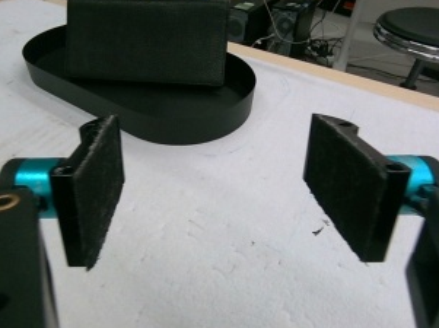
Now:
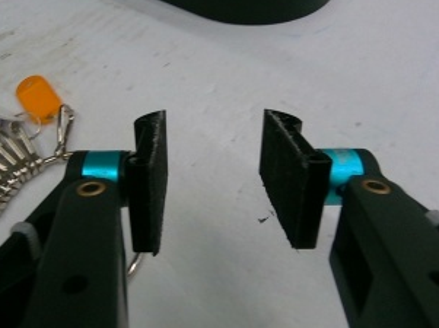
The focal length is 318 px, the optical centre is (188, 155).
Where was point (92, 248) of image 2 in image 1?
on the gripper
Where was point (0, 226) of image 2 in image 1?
out of view
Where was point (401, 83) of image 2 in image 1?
[293, 202]
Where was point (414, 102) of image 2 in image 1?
[302, 221]
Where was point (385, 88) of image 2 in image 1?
[280, 207]
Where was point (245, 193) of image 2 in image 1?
[145, 315]
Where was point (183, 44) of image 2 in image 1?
hidden
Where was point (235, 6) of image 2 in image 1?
[159, 131]
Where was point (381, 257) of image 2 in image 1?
on the gripper
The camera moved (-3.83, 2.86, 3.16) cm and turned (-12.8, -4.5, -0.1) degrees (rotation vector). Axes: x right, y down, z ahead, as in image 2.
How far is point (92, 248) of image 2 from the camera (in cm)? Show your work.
In image 1: it moves with the camera, so can't triangulate
Estimated depth ≈ 5.8 cm
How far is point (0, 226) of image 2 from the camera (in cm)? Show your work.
In image 1: out of view, so can't triangulate
Estimated depth ≈ 15.9 cm
